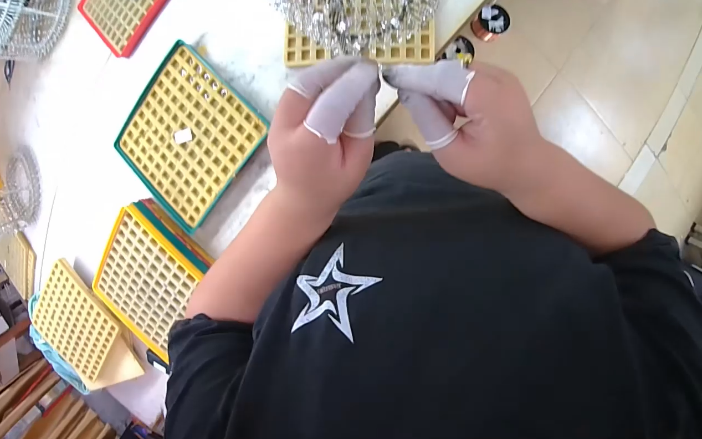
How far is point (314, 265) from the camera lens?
0.819ft

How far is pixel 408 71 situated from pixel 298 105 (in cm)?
6.8

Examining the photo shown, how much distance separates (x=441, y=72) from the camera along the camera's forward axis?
0.172 m

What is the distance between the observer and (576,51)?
1.105 m

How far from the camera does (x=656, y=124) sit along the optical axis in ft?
3.769

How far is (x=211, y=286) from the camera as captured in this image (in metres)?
0.301

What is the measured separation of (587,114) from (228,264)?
4.989 ft

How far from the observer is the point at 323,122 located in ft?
0.587

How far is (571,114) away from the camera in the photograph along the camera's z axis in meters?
1.180

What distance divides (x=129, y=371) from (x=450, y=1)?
1.131 metres

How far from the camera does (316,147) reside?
18.8cm

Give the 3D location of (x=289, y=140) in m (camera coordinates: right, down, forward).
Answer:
(-0.036, -0.046, 0.193)

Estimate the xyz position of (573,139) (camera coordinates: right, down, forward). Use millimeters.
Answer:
(954, -330, 1210)

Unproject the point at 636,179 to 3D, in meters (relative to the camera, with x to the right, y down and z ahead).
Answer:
(1.373, -0.159, 1.210)

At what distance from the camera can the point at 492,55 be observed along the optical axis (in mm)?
1187

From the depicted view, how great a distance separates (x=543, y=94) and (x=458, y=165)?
1293mm

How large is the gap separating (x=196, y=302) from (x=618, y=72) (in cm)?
175.7

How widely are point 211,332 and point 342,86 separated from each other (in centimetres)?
23.0
